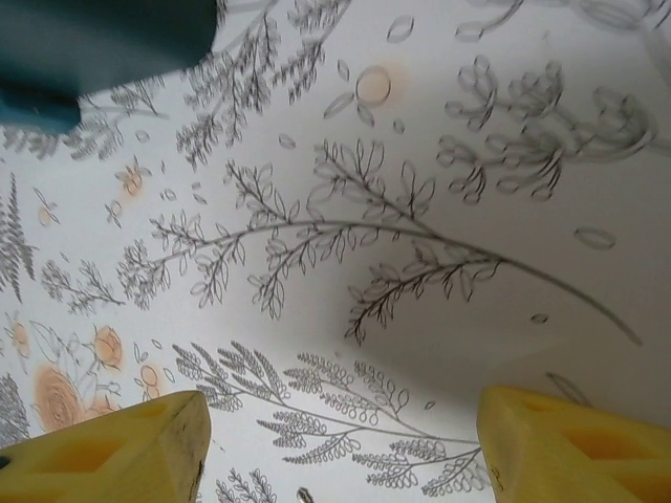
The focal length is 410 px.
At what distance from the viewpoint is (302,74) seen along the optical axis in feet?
0.351

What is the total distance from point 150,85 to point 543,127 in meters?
0.121

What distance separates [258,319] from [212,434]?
0.163 feet

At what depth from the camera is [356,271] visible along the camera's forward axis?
106 millimetres

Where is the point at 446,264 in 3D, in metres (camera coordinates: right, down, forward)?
(0.025, 0.003, 0.095)

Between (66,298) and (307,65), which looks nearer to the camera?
(307,65)

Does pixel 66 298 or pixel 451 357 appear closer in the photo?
pixel 451 357

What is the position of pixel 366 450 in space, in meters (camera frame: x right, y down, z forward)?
(0.008, 0.054, 0.111)

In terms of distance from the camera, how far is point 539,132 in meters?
0.082

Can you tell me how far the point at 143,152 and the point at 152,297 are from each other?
5.1 cm

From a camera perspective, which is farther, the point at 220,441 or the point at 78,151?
the point at 78,151

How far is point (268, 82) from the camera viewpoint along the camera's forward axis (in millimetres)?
112

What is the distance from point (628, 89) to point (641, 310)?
0.041 meters

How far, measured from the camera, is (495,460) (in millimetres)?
86

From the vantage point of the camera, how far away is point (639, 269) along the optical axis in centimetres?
7.7

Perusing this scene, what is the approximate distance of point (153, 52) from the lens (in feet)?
0.373

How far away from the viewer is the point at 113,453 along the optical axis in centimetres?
7.0

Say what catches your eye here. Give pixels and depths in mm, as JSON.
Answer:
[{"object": "box", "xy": [93, 36], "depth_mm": 100}]
